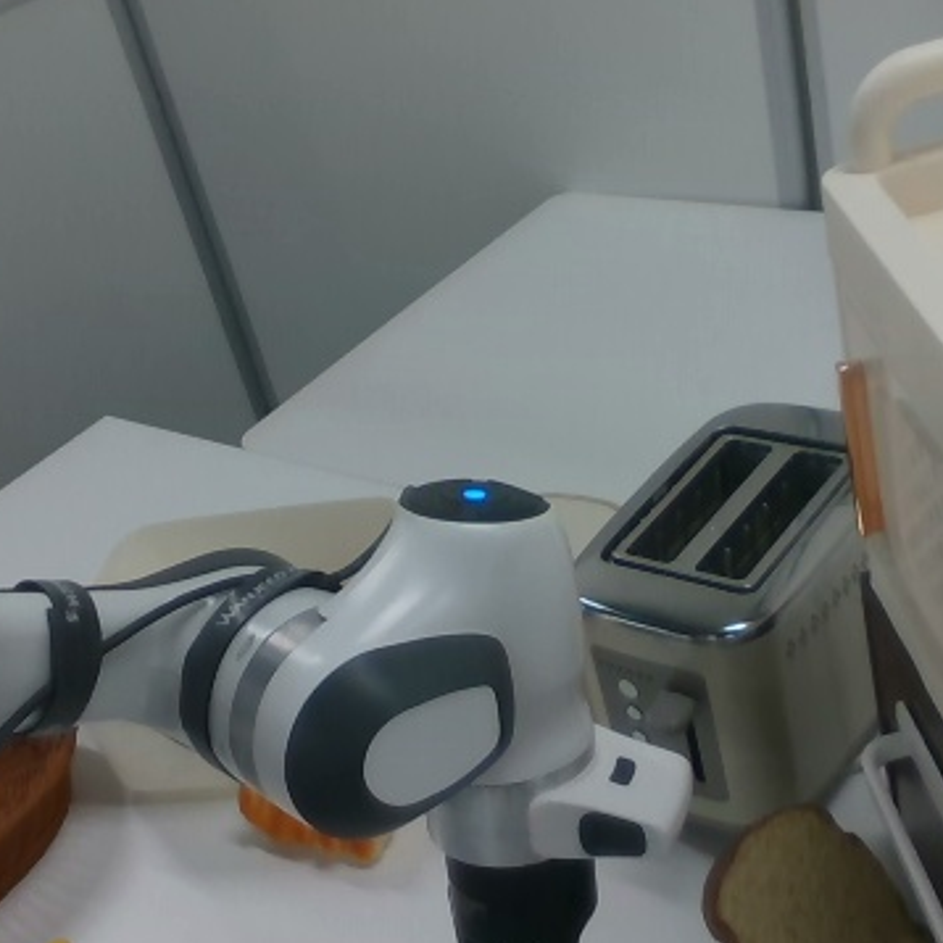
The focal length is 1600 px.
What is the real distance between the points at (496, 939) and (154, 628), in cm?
22.9
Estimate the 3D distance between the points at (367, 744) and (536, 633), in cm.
10.2
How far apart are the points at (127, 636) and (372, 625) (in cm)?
12.0
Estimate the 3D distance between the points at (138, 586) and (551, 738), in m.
0.206
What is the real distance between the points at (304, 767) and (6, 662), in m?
0.133
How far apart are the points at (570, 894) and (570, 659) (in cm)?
12.7
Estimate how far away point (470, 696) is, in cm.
68.7
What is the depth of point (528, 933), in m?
0.783
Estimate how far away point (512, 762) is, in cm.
74.1
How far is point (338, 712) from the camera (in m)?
0.660
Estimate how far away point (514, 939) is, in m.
0.784
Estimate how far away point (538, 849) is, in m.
0.756
